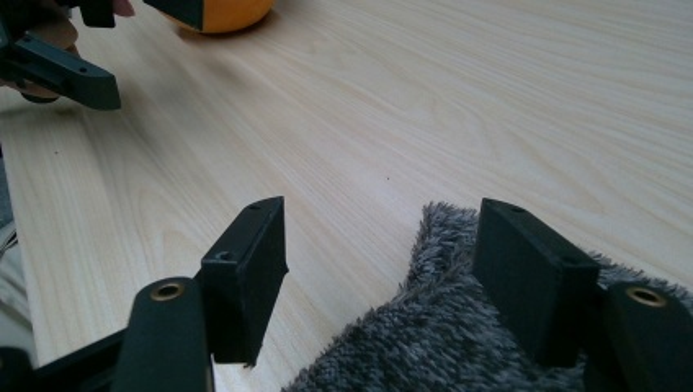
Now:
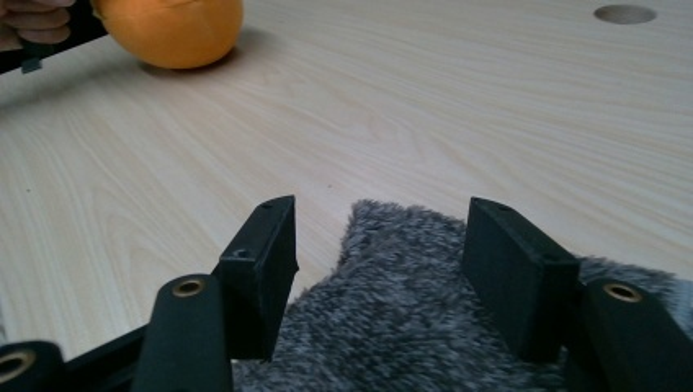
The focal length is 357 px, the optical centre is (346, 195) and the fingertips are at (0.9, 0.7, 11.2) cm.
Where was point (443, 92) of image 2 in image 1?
[518, 77]
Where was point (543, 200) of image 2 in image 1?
[647, 218]
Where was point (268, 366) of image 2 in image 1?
out of view
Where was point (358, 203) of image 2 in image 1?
[431, 206]
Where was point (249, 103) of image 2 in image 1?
[293, 73]
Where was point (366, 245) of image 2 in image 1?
[443, 261]
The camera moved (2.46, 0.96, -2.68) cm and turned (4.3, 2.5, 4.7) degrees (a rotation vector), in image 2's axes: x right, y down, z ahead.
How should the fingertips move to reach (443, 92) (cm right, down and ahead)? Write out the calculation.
In image 1: (518, 77)
Lens distortion: small
Without the rotation = (518, 77) rotated by (-4.3, -2.5, -4.7) degrees = (487, 96)
Shift in x = 487 - 443 = 44 px
Pixels from centre = 487 - 346 = 141 px
Depth = (focal length · move right - pixels from centre · move ahead) / shift = (357 · 2.46 - 141 · (-2.68)) / 44 = (878.22 - (-377.88)) / 44 = 1256.1 / 44 = 28.5 cm
Right of the camera = (x - centre x) · depth / focal length = (443 - 346) · 28.5 / 357 = 7.7 cm
Down from the camera = (y - centre y) · depth / focal length = (92 - 195) · 28.5 / 357 = -8.2 cm
From the fingertips = (right, down, depth) - fingertips = (7.7, -8.2, 28.5) - (0.9, 0.7, 11.2) = (6.8, -8.9, 17.3) cm
Between the fingers? no
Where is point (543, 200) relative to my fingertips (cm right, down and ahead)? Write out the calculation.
In image 1: (647, 218)
Lens distortion: small
Without the rotation = (647, 218) rotated by (-4.3, -2.5, -4.7) degrees = (625, 220)
Shift in x = 625 - 543 = 82 px
Pixels from centre = 625 - 346 = 279 px
Depth = (focal length · move right - pixels from centre · move ahead) / shift = (357 · 2.46 - 279 · (-2.68)) / 82 = (878.22 - (-747.72)) / 82 = 1625.94 / 82 = 19.8 cm
Right of the camera = (x - centre x) · depth / focal length = (543 - 346) · 19.8 / 357 = 10.9 cm
Down from the camera = (y - centre y) · depth / focal length = (200 - 195) · 19.8 / 357 = 0.3 cm
From the fingertips = (right, down, depth) - fingertips = (10.9, 0.3, 19.8) - (0.9, 0.7, 11.2) = (10.0, -0.4, 8.6) cm
Between the fingers? no
